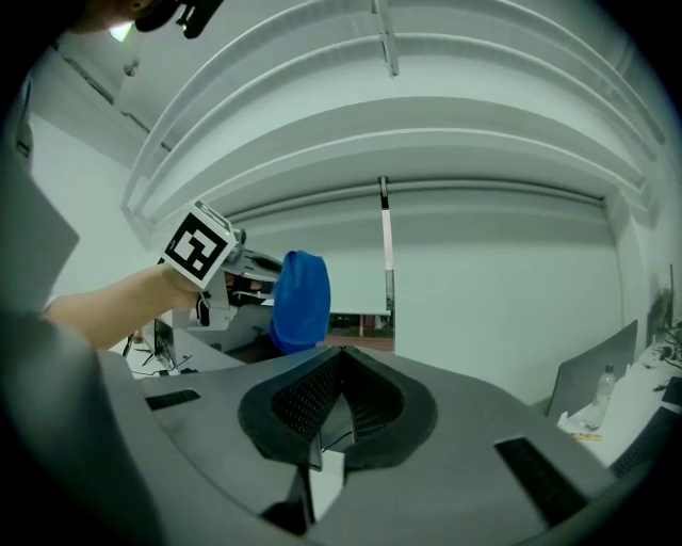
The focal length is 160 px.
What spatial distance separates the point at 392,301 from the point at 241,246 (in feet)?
1.918

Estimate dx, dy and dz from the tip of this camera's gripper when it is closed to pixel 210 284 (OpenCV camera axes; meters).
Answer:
(-0.139, -0.035, 0.045)

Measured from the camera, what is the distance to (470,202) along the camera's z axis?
2.014ft

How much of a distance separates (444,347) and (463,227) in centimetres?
51.5

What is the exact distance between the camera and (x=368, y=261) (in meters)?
0.703

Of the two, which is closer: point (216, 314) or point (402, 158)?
point (216, 314)

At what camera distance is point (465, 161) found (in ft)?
1.730

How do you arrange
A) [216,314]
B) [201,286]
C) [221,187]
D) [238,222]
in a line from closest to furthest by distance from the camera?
1. [201,286]
2. [216,314]
3. [221,187]
4. [238,222]

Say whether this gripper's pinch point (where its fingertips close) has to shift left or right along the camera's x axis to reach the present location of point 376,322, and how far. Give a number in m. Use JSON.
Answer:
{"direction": "right", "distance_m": 0.157}

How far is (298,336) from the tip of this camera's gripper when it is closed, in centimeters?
9.8

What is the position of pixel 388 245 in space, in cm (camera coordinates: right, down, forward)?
(21.0, -9.9, 69.1)

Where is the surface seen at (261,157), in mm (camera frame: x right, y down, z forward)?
(-464, -651, 782)

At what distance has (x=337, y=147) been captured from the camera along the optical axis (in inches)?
24.16

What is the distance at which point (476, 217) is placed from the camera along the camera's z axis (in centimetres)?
59.4

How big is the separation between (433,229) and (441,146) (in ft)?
1.152

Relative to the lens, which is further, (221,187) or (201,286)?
(221,187)

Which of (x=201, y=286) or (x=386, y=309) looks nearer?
(x=201, y=286)

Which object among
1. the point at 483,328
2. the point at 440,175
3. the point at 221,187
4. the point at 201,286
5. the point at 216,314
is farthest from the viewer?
the point at 221,187

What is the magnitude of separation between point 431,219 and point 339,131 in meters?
0.607

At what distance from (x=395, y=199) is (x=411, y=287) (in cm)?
42.0

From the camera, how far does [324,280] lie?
22.6 centimetres

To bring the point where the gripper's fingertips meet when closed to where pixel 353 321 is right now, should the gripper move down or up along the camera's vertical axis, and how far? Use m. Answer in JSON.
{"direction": "down", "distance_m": 0.178}

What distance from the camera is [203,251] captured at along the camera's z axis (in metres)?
0.135

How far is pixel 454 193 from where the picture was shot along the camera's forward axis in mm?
643

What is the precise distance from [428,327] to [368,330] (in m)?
0.249

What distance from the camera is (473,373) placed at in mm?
474

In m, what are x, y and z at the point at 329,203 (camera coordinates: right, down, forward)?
(-0.059, -0.348, 0.826)
